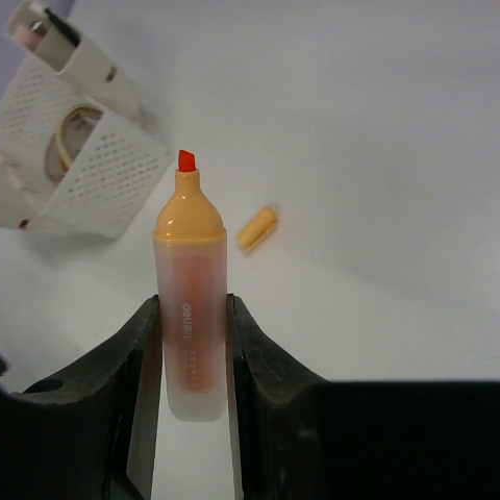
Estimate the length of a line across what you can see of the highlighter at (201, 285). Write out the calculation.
True size ≈ 2.2 cm
Edge pixels: (159, 287), (226, 284)
Size in pixels = √((226 − 159)² + (287 − 284)²) = 67 px
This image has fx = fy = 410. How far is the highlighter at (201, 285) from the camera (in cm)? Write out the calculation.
Depth = focal length × true size ÷ size in pixels = 410 × 2.2 ÷ 67 = 13.5 cm
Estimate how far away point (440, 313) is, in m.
0.277
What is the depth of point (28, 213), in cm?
42.0
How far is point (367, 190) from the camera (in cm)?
32.4
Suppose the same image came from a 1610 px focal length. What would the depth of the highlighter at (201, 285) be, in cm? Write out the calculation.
Depth = focal length × true size ÷ size in pixels = 1610 × 2.2 ÷ 67 = 52.9 cm
